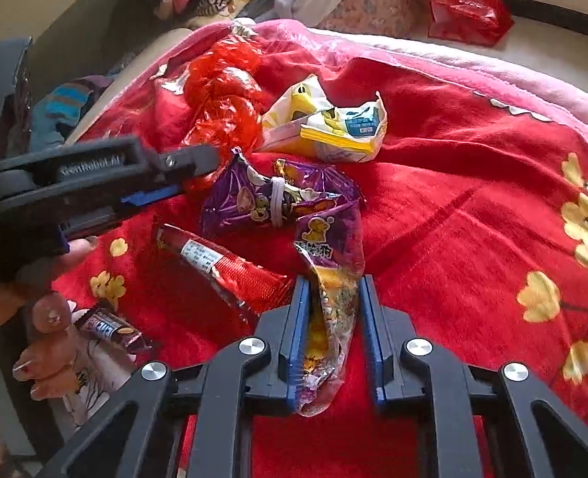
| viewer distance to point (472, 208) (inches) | 4.6 |
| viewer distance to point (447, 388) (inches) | 2.4 |
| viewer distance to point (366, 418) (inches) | 3.7 |
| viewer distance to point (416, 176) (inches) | 5.6 |
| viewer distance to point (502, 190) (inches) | 4.5 |
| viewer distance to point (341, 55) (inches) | 8.6 |
